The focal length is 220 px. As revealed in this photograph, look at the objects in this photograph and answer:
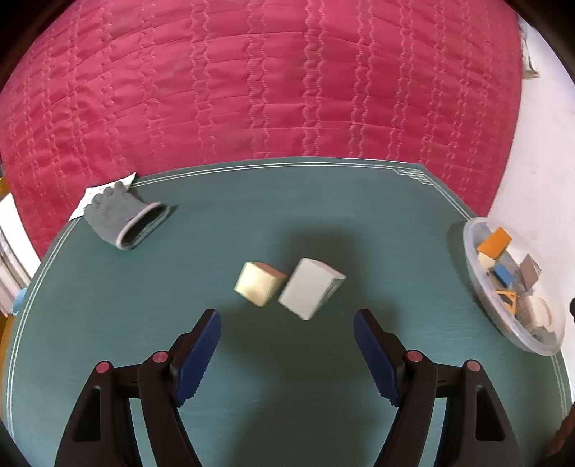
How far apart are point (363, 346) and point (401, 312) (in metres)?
0.102

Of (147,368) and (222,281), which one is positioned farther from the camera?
(222,281)

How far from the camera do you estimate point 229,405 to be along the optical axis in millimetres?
118

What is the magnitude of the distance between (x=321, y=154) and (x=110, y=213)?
39.6cm

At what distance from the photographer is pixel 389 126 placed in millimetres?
386

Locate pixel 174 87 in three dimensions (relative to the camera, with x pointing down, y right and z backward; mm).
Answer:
(-292, -203, -271)

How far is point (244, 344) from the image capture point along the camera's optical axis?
0.499ft

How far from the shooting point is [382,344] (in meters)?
0.079

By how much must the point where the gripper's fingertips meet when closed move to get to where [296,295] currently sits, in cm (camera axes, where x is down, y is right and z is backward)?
(-0.1, 0.6, -4.3)

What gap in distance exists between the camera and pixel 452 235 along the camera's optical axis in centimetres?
25.4

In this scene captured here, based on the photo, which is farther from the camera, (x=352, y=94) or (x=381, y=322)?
(x=352, y=94)

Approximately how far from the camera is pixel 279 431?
107 millimetres

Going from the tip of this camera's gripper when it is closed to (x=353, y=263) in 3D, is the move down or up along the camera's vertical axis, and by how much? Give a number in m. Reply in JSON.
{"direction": "up", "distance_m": 0.024}

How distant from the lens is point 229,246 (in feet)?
0.741

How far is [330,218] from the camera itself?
0.870 ft

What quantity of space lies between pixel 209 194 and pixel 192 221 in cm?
6.5

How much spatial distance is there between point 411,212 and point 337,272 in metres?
0.178

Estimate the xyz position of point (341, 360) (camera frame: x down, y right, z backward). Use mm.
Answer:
(79, 38, -144)

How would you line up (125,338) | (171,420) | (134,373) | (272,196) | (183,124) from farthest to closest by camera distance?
(183,124), (272,196), (125,338), (134,373), (171,420)

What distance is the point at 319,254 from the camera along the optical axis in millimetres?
220

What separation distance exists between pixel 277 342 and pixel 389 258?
0.474 ft

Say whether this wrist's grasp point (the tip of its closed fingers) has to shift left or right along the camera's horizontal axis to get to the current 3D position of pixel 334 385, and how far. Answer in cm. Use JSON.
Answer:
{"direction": "right", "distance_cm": 3.1}

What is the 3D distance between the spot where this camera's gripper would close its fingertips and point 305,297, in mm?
42

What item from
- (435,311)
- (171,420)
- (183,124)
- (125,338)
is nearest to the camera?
(171,420)

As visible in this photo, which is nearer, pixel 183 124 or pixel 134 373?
pixel 134 373

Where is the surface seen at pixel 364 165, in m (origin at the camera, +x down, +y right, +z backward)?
(-0.173, 0.151, -0.396)

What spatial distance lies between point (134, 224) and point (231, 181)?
0.168 meters
